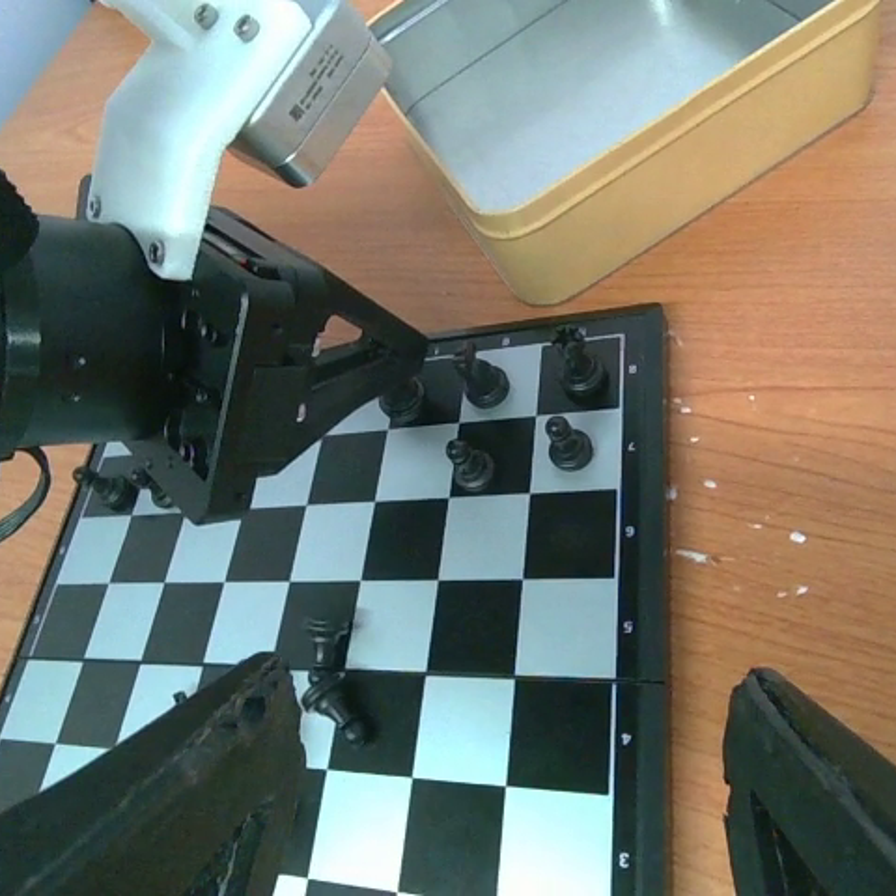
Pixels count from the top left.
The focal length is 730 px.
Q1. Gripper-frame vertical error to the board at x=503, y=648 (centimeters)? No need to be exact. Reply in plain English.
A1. The up/down offset of the board at x=503, y=648 from the tool axis, in gripper coordinates, is 10 centimeters down.

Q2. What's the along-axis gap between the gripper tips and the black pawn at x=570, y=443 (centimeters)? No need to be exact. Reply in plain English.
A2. The gripper's remaining advance to be level with the black pawn at x=570, y=443 is 16 centimeters.

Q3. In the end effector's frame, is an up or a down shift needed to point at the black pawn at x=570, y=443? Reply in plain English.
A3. To aim directly at the black pawn at x=570, y=443, the end effector must shift, in its own frame, down.

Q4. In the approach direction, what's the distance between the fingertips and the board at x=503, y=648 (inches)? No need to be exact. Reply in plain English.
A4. Along the tool axis, the board at x=503, y=648 sits beyond the tool tip by 4 inches.

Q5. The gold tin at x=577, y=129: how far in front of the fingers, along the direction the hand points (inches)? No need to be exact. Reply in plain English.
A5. For the fingertips to be even with the gold tin at x=577, y=129, the arm must advance 13 inches.

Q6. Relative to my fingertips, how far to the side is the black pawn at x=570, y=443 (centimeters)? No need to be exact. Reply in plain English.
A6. Relative to the jaws, the side-to-side position of the black pawn at x=570, y=443 is 2 centimeters to the right.

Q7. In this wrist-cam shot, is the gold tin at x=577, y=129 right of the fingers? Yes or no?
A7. yes

